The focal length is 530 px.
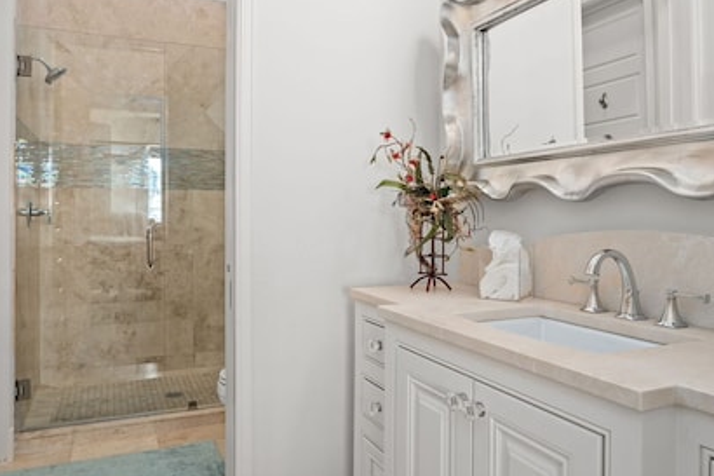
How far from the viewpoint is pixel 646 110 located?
133 cm

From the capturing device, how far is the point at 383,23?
197 cm

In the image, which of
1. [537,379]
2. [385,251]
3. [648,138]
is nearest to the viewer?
[537,379]

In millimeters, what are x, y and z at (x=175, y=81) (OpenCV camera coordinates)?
(-1176, -1013, 3290)

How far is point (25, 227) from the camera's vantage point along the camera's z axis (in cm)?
264

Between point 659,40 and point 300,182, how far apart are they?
111 cm

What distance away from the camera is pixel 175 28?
130 inches

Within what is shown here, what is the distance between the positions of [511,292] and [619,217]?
0.36 m

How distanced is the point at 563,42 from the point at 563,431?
1.14 metres

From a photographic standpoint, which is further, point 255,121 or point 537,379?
point 255,121

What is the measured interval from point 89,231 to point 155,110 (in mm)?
854

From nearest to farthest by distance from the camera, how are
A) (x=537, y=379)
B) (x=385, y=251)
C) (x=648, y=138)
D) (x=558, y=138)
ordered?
(x=537, y=379) < (x=648, y=138) < (x=558, y=138) < (x=385, y=251)

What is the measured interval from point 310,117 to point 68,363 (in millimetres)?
2301

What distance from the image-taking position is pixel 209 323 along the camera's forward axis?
3.45m

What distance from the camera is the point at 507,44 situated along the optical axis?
1.79 m

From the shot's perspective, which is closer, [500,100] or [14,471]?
[500,100]

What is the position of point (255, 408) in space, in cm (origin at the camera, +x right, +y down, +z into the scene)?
(-35, 57, 180)

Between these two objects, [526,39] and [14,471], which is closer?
[526,39]

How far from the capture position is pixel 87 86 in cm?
307

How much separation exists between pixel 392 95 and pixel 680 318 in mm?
1193

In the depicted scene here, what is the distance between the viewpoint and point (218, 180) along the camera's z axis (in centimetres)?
342

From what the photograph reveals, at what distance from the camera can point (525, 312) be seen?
1.51 meters

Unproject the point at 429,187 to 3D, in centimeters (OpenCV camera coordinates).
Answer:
(23, -17, 176)
